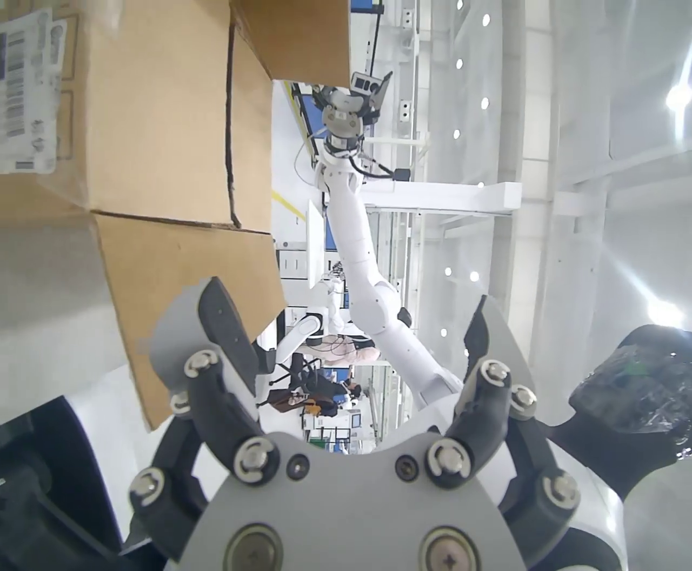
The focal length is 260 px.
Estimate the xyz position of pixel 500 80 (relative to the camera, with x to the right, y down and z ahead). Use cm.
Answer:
(284.0, -393.4, 468.2)

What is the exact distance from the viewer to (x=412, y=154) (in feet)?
20.146

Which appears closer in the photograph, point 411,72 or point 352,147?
point 352,147

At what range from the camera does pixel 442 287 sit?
6840mm

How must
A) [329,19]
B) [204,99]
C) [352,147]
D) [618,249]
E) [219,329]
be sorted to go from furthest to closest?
1. [618,249]
2. [352,147]
3. [329,19]
4. [204,99]
5. [219,329]

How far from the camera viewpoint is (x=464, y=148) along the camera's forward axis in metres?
5.778

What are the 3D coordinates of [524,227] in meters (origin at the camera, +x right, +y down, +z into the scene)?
(3.251, -1.108, 4.806)

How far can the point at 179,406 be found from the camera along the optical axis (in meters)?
0.077

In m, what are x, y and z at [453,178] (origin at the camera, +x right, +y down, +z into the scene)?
(2.368, -2.526, 6.002)

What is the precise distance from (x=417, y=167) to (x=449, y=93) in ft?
5.638

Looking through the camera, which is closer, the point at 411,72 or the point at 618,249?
the point at 618,249

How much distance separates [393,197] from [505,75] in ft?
10.100

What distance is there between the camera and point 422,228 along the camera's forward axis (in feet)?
21.959

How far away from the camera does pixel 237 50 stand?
0.858 feet

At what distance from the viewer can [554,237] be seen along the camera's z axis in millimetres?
4654

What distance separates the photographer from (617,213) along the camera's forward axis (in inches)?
146.12

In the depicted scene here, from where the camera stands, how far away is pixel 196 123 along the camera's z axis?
19.3 centimetres

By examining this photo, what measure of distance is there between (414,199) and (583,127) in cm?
308.9

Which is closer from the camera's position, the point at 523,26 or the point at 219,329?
the point at 219,329

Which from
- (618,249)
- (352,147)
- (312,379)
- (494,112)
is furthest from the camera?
(494,112)

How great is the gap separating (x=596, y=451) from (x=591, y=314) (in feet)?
17.618

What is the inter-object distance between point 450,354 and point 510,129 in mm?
5108

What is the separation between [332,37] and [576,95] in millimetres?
6026
